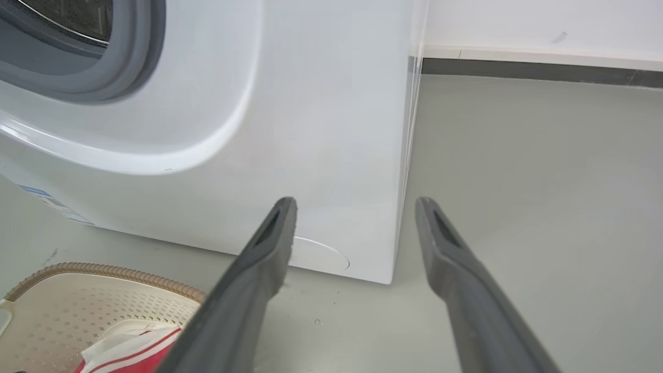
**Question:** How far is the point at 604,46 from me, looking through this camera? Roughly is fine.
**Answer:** 24 inches

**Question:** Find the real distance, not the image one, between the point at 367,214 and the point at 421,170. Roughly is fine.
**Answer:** 13 inches

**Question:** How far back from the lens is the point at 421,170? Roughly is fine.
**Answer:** 23 inches

